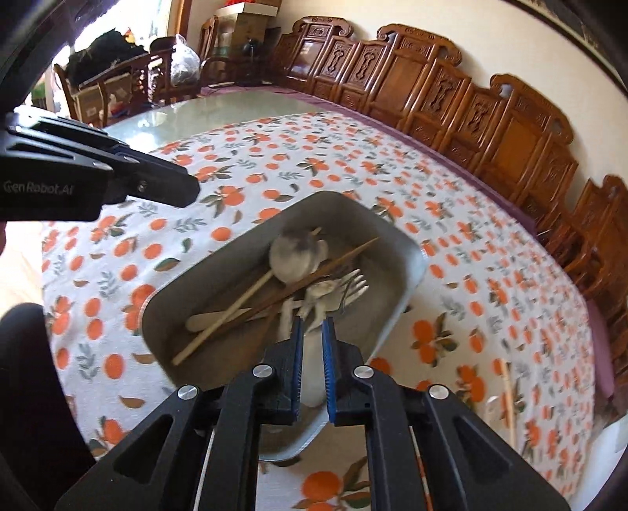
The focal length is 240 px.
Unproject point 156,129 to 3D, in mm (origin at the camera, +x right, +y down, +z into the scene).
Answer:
(-361, -311, 405)

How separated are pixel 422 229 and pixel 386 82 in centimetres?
123.0

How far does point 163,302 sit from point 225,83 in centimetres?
169.0

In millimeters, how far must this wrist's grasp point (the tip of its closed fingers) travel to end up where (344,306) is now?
75

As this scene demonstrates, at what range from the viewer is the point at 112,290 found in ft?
0.555

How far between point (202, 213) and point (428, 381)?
11.43 inches

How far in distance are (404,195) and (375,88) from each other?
3.800ft

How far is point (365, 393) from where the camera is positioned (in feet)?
0.234

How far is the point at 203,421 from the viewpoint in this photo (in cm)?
6.0

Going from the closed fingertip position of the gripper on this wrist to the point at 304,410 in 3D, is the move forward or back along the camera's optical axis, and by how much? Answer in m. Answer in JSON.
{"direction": "forward", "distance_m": 0.019}

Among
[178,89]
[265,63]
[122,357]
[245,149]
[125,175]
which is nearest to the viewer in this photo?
[125,175]

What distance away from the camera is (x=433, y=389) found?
0.212 ft

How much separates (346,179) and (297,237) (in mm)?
201

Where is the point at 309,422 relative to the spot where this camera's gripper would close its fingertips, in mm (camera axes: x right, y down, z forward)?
(-3, 72, 13)

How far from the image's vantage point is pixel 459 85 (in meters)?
0.802

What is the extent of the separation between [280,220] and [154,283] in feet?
0.425

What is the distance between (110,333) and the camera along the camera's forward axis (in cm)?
14.5

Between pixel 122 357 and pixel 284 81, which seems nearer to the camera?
pixel 122 357

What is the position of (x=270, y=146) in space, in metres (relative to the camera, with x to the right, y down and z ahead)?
(-0.076, -0.215, 0.396)

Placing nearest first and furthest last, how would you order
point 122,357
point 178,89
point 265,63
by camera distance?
1. point 122,357
2. point 178,89
3. point 265,63

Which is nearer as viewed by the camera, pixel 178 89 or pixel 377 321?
pixel 377 321

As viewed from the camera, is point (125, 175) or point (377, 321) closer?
point (125, 175)

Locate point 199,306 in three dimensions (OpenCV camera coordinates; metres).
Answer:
(-0.087, 0.032, 0.170)

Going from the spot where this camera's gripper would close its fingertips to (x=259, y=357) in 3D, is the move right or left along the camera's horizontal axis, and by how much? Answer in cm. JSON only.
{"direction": "left", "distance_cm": 4.1}

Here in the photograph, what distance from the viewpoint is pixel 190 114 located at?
0.481 metres

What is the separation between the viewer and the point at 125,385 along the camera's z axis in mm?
125

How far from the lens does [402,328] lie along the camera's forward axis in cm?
20.9
